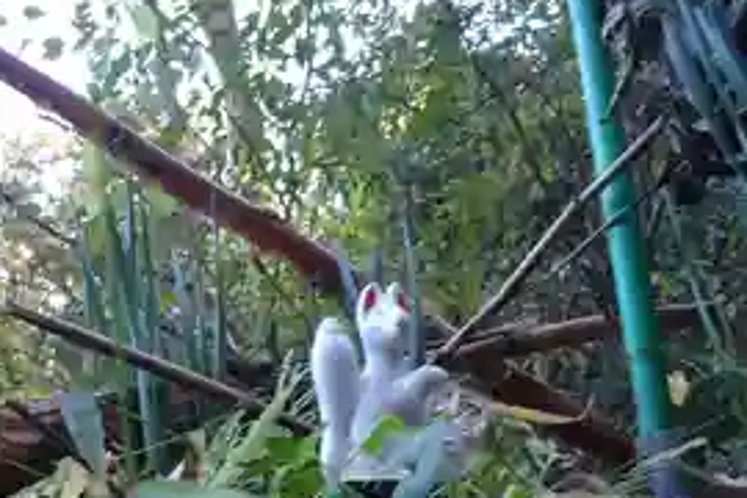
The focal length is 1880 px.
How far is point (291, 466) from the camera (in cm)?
92.4
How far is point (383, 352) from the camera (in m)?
0.927
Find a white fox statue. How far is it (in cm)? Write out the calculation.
Location: (372, 388)
Opposite edges: (363, 477), (377, 286)
Size in pixels = sqrt((377 - 363)^2 + (477 - 286)^2) = 192 px
True size ≈ 9.3 cm
Depth = focal length * true size / size in pixels = 1880 * 9.3 / 192 = 91.1 cm
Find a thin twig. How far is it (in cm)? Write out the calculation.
Location: (148, 363)
Opposite edges: (4, 308), (311, 427)
Size in pixels = sqrt((311 - 4)^2 + (427 - 308)^2) = 329 px
True size ≈ 18.0 cm
Depth = focal length * true size / size in pixels = 1880 * 18.0 / 329 = 102.9 cm
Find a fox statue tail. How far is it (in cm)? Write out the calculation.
Location: (336, 394)
Opposite edges: (330, 316), (336, 485)
Size in pixels = sqrt((336 - 330)^2 + (485 - 316)^2) = 169 px
True size ≈ 8.3 cm
Depth = focal length * true size / size in pixels = 1880 * 8.3 / 169 = 92.3 cm
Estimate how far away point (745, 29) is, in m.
1.041
